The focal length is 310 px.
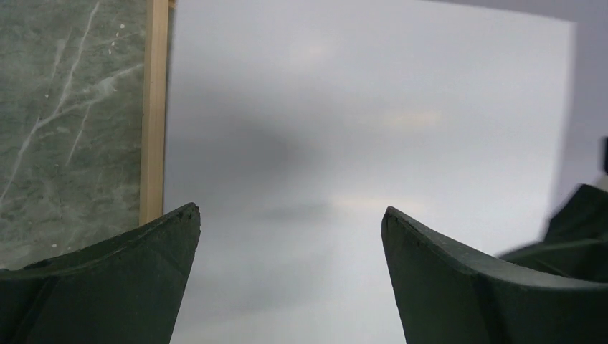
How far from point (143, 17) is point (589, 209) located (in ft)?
1.473

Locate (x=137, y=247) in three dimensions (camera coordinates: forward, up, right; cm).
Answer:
(9.3, -2.2, -5.0)

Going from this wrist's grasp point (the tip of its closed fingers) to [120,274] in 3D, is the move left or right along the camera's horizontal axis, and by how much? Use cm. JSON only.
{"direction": "left", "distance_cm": 4.4}

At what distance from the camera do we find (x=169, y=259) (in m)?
0.114

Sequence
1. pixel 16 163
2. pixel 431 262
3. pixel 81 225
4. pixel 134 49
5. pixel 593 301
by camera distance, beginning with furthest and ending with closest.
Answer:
pixel 134 49 > pixel 81 225 > pixel 16 163 > pixel 431 262 > pixel 593 301

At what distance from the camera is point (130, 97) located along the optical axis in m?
0.302

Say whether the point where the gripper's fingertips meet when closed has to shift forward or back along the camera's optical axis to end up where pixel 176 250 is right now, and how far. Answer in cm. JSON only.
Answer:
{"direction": "back", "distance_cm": 3.0}

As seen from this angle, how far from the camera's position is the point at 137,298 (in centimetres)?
9.3

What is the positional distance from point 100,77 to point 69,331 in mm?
284

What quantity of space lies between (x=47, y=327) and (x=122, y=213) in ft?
0.873

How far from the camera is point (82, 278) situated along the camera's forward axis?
0.229ft

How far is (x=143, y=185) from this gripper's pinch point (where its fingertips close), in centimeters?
21.7

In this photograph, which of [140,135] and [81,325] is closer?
[81,325]

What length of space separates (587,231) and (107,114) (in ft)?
1.411

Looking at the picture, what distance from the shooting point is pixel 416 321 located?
0.340ft

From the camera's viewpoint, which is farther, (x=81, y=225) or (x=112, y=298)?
(x=81, y=225)

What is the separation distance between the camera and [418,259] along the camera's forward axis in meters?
0.101

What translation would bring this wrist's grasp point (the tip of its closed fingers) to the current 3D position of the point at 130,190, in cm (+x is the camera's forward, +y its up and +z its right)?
(15.3, 0.1, -16.3)

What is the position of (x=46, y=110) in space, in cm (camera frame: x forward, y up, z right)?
(25.6, 5.4, -21.5)

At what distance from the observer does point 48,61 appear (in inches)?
10.09

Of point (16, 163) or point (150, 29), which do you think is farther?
point (150, 29)

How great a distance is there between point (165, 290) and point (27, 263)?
0.731 ft

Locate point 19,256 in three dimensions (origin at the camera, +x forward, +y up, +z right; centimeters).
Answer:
(24.5, -6.6, -22.7)

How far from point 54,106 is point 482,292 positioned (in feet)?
1.071

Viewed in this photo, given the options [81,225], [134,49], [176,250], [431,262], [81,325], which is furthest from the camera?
[134,49]

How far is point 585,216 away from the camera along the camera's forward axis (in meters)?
0.259

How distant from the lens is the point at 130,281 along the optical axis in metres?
0.089
